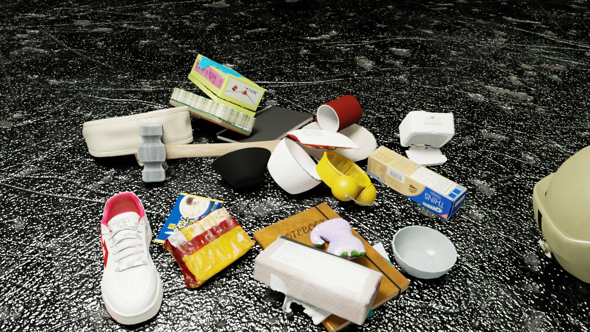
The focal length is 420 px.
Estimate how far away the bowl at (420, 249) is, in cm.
72.2
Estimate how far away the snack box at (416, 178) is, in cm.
88.0
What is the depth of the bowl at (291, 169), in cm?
85.9
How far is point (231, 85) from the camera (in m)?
1.084
